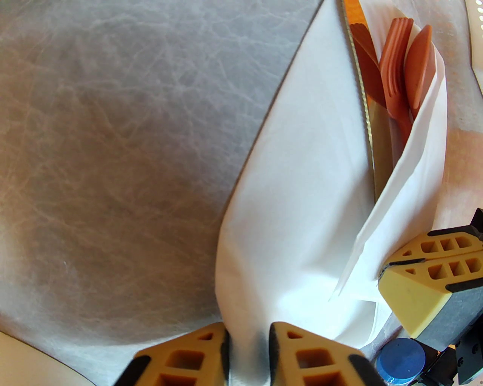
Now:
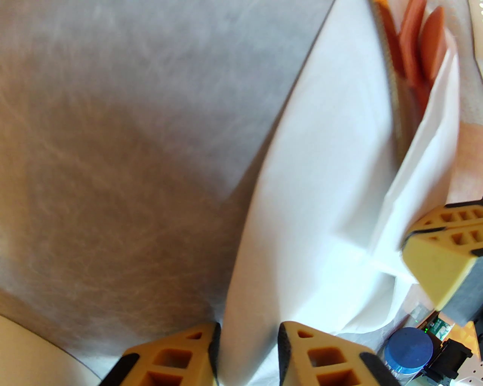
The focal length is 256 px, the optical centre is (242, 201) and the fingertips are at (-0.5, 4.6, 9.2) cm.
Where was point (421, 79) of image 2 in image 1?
[404, 108]
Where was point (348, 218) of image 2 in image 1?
[320, 253]
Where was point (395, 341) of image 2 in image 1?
[387, 352]
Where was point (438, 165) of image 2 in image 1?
[419, 197]
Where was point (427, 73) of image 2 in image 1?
[411, 101]
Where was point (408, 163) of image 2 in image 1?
[382, 203]
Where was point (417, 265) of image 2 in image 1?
[392, 297]
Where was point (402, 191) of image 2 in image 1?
[373, 231]
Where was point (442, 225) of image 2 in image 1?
[421, 257]
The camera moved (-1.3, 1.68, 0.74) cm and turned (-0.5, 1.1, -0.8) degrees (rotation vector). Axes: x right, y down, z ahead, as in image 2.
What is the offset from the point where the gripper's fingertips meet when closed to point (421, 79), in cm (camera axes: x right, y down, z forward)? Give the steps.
Match in image 1: (404, 108)
Lens distortion: too large to triangulate
Depth ≈ 8.3 cm
Right of the camera ≈ 8.3 cm
Down from the camera ≈ -5.7 cm
Offset = (right, down, depth) - fingertips = (8.3, -5.7, 8.3) - (-0.5, 4.6, 9.2) = (8.8, -10.3, -0.9) cm
Between the fingers? no
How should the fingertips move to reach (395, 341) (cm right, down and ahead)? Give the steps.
Match in image 1: (387, 352)
Lens distortion: too large to triangulate
Depth ≈ 21.9 cm
Right of the camera ≈ 18.0 cm
Down from the camera ≈ 16.6 cm
Offset = (right, down, depth) - fingertips = (18.0, 16.6, 21.9) - (-0.5, 4.6, 9.2) = (18.5, 12.0, 12.7) cm
Between the fingers? no
